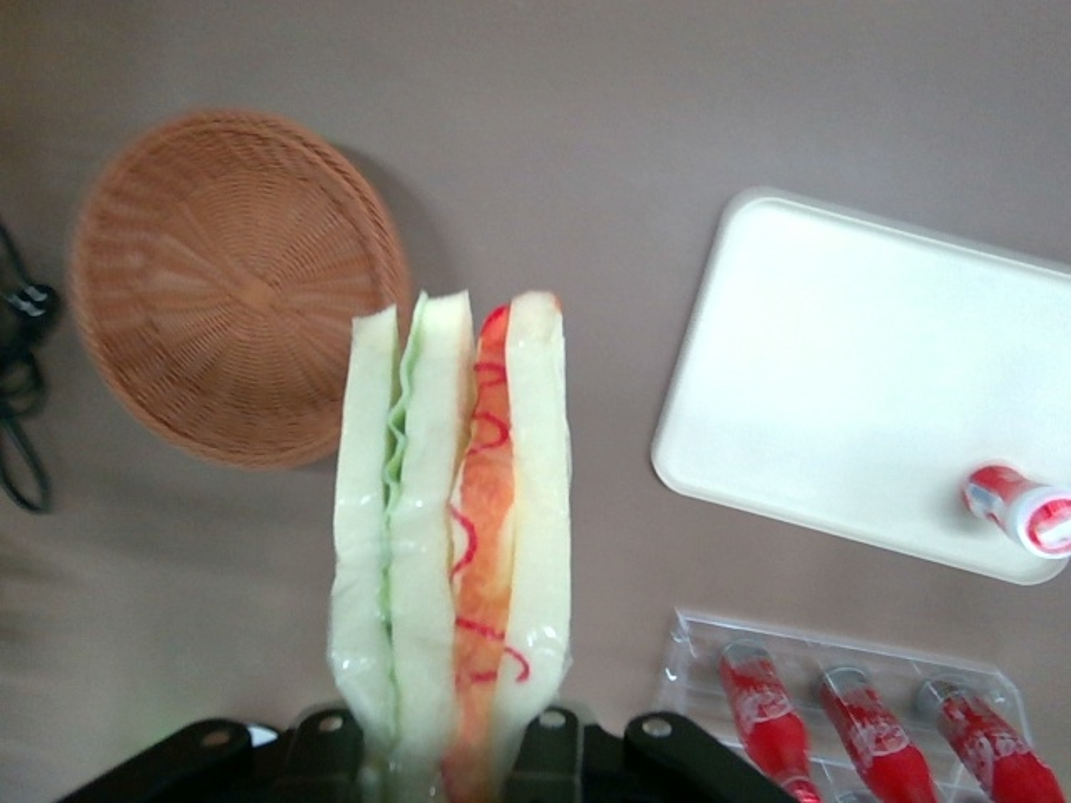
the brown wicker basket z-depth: 57 cm
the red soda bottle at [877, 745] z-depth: 53 cm
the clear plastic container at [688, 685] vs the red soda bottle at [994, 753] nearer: the red soda bottle
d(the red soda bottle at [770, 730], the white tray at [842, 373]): 30 cm
